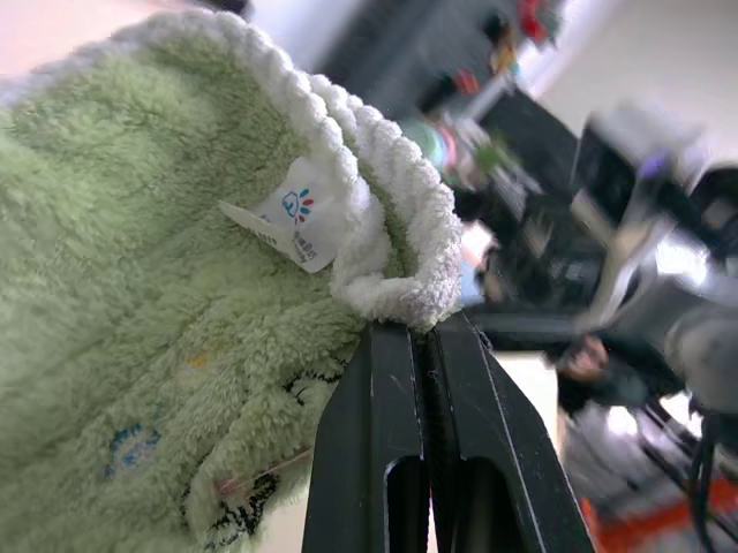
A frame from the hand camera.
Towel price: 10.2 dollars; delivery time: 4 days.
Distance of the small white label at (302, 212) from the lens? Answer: approx. 112 mm
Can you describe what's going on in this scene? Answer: A black gripper is pinching the edge of a fluffy cloth, which hangs across the left side of the view. Behind it is a blurry, cluttered room with dark and pale equipment on the right.
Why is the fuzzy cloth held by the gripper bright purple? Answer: It's actually light green.
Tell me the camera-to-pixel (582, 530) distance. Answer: approx. 53 mm
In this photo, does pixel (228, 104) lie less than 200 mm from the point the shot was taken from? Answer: yes
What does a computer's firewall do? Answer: Blocks unwanted network traffic.
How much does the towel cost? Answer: The towel costs 10.2 dollars.
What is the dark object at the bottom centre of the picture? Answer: It's a black two-fingered gripper.
